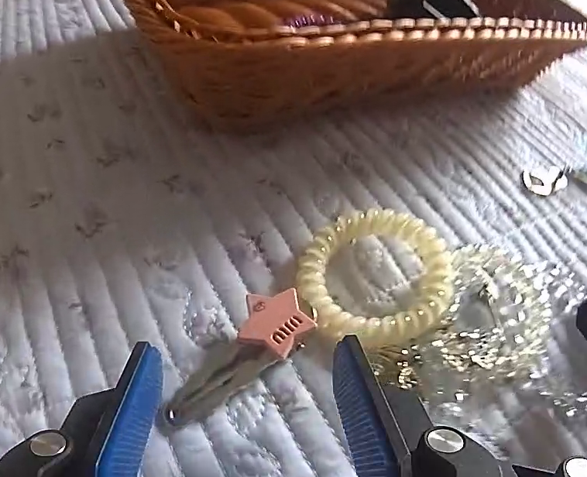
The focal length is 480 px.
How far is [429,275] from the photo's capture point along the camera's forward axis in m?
0.160

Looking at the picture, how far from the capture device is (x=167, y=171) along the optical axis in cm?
19.3

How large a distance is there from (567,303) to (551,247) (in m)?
0.030

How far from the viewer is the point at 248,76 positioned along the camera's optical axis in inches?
6.63

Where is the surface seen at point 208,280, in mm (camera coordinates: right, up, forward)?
(-29, -15, 162)

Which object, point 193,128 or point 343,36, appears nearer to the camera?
point 343,36

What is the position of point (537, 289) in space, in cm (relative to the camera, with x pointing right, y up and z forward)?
(10.1, -2.1, 17.8)

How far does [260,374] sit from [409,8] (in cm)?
22.2

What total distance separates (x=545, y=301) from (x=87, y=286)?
0.176 m

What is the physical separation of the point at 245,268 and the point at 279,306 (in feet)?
0.088

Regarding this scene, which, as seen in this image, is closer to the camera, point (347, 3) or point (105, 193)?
point (105, 193)

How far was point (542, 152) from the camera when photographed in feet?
0.808

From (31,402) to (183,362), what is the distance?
0.050 metres

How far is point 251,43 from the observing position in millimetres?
151

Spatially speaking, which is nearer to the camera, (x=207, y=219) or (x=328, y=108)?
(x=207, y=219)

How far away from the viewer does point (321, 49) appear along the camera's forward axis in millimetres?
160

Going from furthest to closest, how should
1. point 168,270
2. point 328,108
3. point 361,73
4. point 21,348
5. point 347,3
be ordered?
1. point 347,3
2. point 328,108
3. point 361,73
4. point 168,270
5. point 21,348

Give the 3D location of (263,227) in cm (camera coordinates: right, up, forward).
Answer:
(-1.1, 0.4, 18.0)

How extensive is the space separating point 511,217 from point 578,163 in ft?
0.292

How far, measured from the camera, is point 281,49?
0.154 metres

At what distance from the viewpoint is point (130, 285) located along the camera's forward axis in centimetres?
15.6

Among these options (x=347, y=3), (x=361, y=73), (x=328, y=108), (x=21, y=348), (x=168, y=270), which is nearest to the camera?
(x=21, y=348)

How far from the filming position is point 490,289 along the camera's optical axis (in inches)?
6.81
